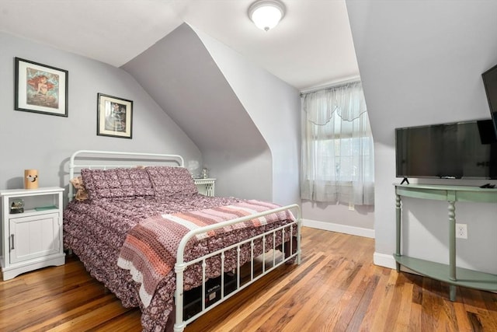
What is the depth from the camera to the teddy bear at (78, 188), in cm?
261.3
